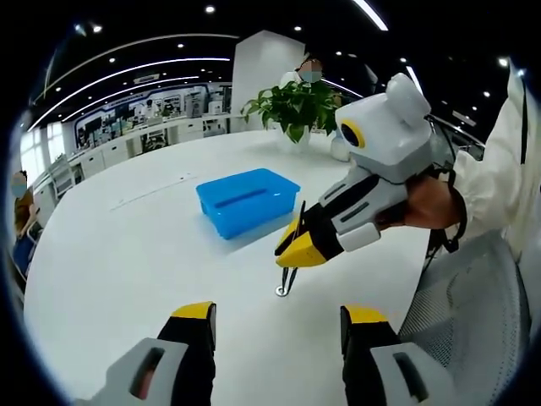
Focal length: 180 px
pixel (336, 279)-the tweezers near (292, 275) closer to camera: The tweezers near (292, 275)
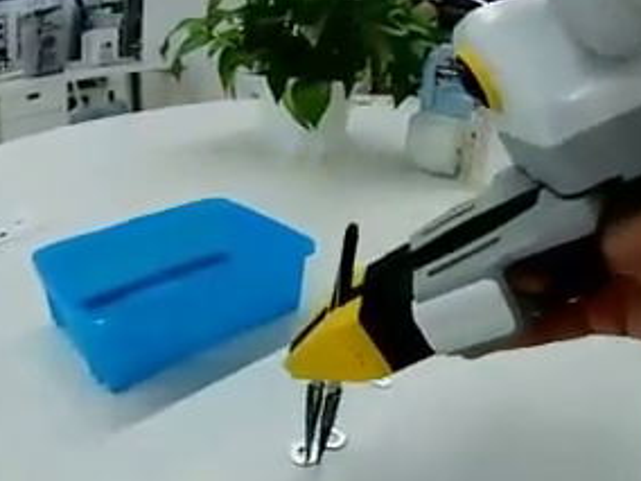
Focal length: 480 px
pixel (107, 44)-pixel (19, 161) closer to camera: Pixel (19, 161)
